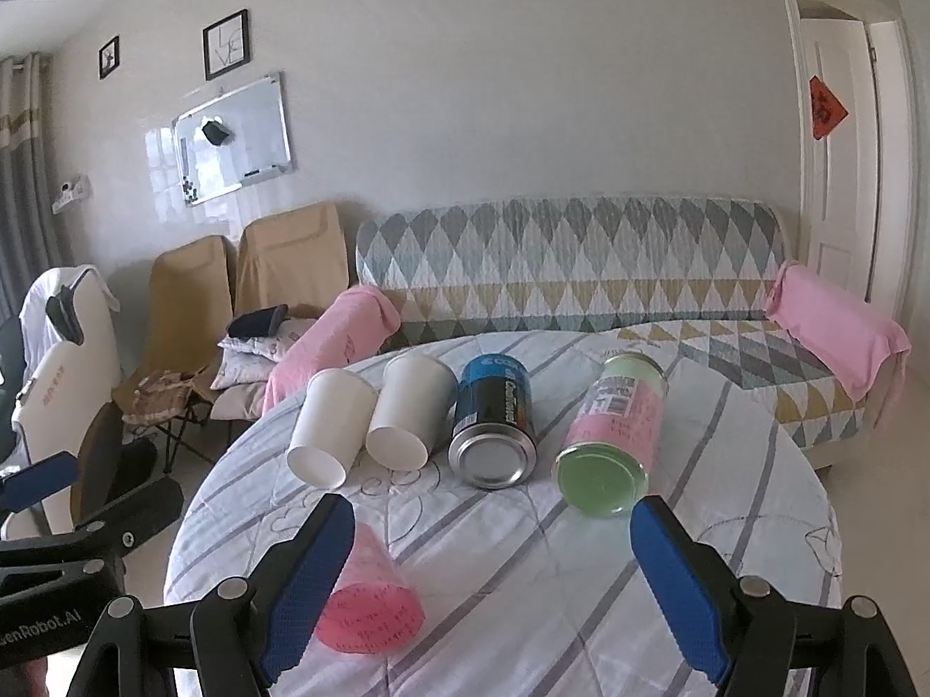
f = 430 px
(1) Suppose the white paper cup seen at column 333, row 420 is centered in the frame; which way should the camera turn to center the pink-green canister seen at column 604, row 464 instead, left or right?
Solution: Right.
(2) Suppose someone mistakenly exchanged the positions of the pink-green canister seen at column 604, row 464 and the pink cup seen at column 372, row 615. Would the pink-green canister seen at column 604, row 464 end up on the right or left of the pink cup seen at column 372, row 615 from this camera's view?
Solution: Left.
